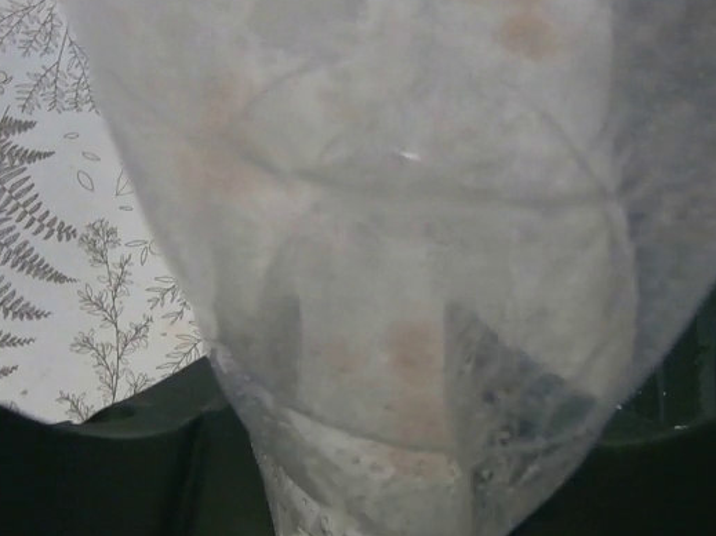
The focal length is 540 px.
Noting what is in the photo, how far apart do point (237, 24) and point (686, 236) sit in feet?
0.935

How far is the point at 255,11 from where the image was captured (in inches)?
11.51

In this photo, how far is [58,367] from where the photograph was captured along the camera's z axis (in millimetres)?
239

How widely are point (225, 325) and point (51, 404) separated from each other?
0.078 metres

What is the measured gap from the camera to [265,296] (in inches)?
9.94

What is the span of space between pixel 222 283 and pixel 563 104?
0.696ft

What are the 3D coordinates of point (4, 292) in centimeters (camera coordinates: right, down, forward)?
(-15.7, 1.1, 24.5)

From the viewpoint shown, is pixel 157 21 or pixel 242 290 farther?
pixel 157 21

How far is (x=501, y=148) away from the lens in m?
0.284

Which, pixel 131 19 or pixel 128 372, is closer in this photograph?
pixel 128 372

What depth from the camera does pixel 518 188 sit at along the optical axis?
11.08 inches

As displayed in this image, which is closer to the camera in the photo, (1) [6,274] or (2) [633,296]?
(1) [6,274]

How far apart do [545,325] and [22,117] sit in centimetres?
28.3

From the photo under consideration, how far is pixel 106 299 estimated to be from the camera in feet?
0.823

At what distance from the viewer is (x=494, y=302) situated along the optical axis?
271 mm

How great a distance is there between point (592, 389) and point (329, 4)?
252 millimetres

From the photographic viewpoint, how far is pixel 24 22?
0.285 metres

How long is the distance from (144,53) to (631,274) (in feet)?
0.950

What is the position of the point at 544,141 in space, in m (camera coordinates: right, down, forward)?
(0.102, -0.070, 0.290)

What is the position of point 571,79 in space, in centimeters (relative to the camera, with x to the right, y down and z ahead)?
(12.5, -11.1, 30.7)

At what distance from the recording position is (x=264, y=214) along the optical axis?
0.851 feet
